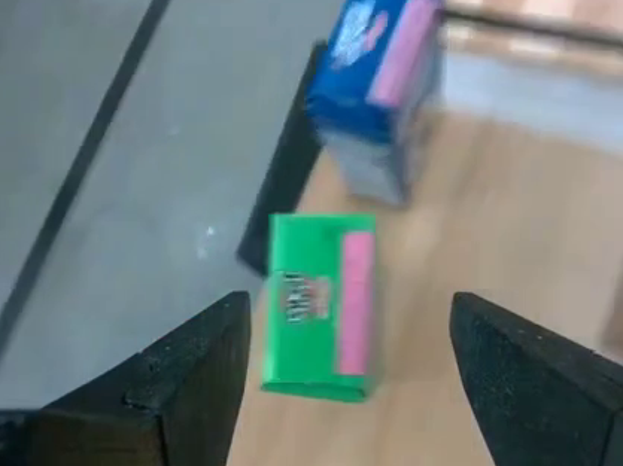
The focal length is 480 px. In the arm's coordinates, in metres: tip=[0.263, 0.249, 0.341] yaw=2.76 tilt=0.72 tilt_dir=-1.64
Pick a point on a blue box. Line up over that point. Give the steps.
Blue box: at (377, 82)
Going straight down, the gripper lands at: (414, 363)
Error right in the image ≈ 0.002 m
Error up in the image ≈ 0.105 m
Image right, in the arm's axes = (cos(yaw), sin(yaw)) = (cos(2.76), sin(2.76)) = (-0.928, 0.372)
Image up, in the arm's axes = (-sin(yaw), cos(yaw)) = (-0.372, -0.928)
Move = error right × image right + error up × image up = 0.002 × (-0.928, 0.372) + 0.105 × (-0.372, -0.928) = (-0.041, -0.097) m
Target = tip + move = (0.263, 0.249) + (-0.041, -0.097) = (0.222, 0.152) m
Length of the move = √((-0.041)² + (-0.097)²) = 0.105 m
Lined up to begin with (within 0.02 m)? 0.105 ≥ 0.02, so no
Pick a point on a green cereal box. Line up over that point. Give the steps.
Green cereal box: at (319, 308)
Going straight down, the gripper lands at: (414, 363)
Error right in the image ≈ -0.026 m
Error up in the image ≈ 0.014 m
Image right, in the arm's axes = (cos(yaw), sin(yaw)) = (cos(2.76), sin(2.76)) = (-0.928, 0.372)
Image up, in the arm's axes = (-sin(yaw), cos(yaw)) = (-0.372, -0.928)
Move = error right × image right + error up × image up = -0.026 × (-0.928, 0.372) + 0.014 × (-0.372, -0.928) = (0.019, -0.023) m
Target = tip + move = (0.263, 0.249) + (0.019, -0.023) = (0.282, 0.226) m
Length of the move = √(0.019² + (-0.023)²) = 0.030 m
Lined up to begin with (within 0.02 m)? 0.030 ≥ 0.02, so no
